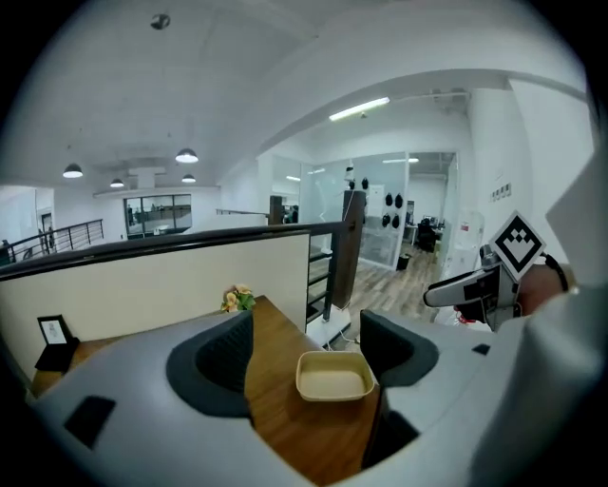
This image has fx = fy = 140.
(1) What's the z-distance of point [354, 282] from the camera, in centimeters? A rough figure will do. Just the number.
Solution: 219
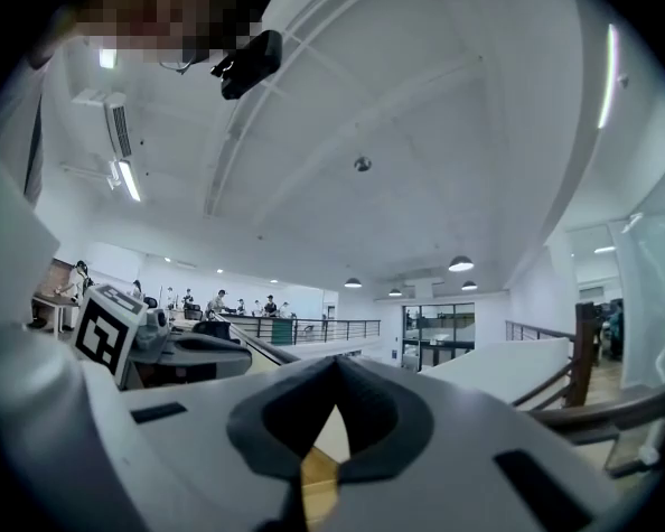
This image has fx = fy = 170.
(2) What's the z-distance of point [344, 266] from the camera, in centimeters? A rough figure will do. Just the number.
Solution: 566
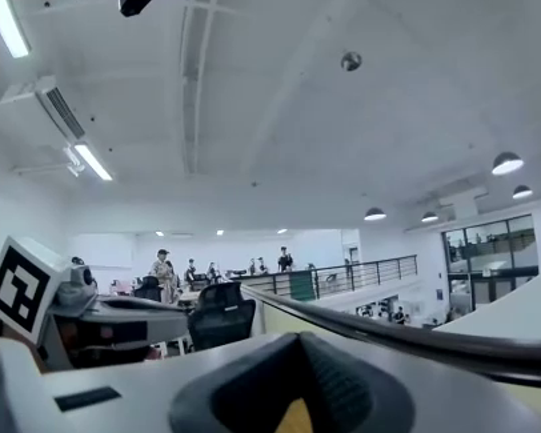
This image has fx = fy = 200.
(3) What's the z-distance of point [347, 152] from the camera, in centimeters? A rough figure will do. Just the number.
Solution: 377
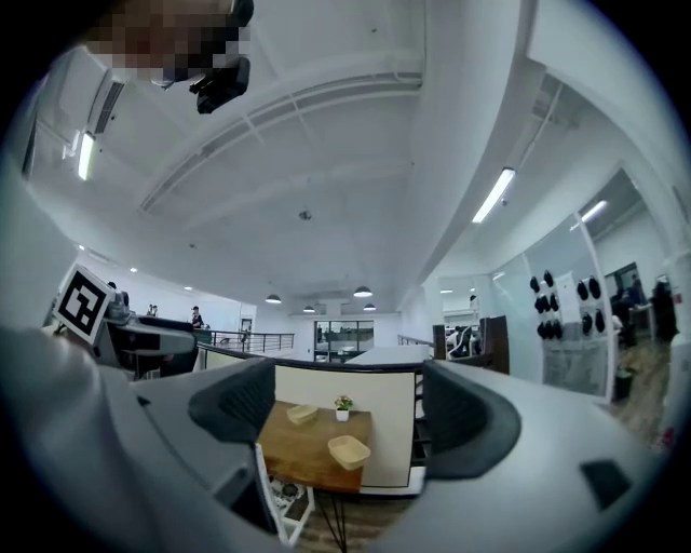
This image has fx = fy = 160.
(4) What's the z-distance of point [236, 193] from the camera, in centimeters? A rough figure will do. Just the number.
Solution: 250
